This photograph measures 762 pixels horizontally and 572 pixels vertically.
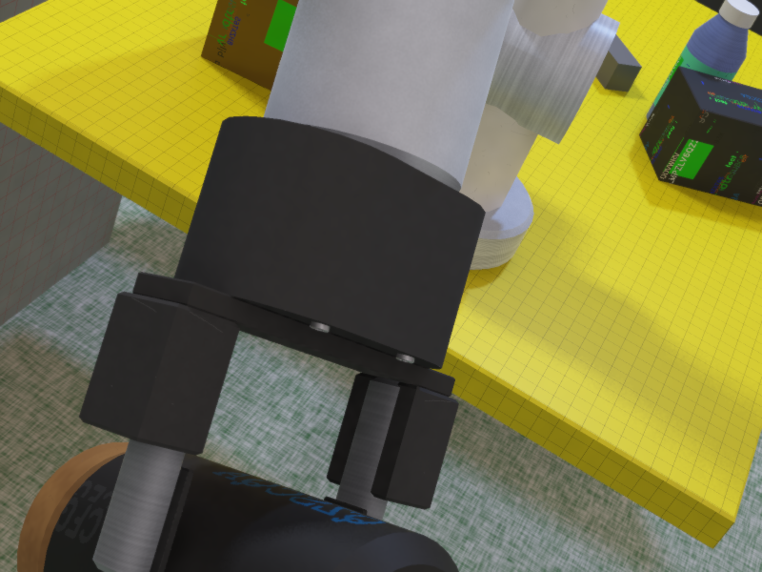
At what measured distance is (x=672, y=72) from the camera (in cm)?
110.8

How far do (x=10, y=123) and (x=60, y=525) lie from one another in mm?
562

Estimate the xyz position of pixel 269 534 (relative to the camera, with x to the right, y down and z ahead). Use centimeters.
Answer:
(-2.7, 5.9, 30.2)

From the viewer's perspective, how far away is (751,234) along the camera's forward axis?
3.426 ft

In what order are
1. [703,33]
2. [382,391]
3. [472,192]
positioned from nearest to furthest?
[382,391] → [472,192] → [703,33]

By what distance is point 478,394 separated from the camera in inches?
31.53

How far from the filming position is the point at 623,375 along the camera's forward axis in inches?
32.99

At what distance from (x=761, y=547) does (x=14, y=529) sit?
3.630 ft

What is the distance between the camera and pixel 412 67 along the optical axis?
32.6 centimetres

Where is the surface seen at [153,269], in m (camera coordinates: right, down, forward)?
(-0.344, -0.025, 1.928)

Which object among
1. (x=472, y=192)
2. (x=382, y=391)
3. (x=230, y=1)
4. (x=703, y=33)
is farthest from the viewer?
(x=703, y=33)

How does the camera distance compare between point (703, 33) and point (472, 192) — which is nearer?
point (472, 192)

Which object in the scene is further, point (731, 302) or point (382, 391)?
point (731, 302)

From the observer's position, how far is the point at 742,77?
1.284 metres

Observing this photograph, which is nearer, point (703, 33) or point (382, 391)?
point (382, 391)

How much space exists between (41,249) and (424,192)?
1.465m

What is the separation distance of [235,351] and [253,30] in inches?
38.51

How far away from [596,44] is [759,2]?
89.7cm

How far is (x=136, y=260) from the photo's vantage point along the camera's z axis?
1.929 m

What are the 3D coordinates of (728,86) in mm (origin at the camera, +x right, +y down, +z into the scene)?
(291, -167, 1066)

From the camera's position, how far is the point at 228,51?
3.091ft

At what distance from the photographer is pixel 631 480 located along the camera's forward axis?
2.574ft

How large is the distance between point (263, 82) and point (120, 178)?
161mm
